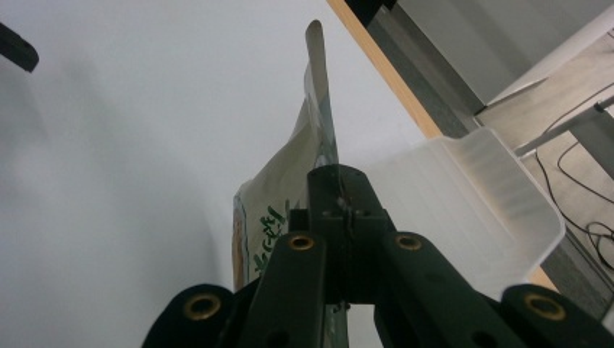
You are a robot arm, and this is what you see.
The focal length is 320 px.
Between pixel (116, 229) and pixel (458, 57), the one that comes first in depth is pixel (116, 229).
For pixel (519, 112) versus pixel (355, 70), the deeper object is pixel (519, 112).
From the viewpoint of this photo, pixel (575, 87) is 91 inches away.
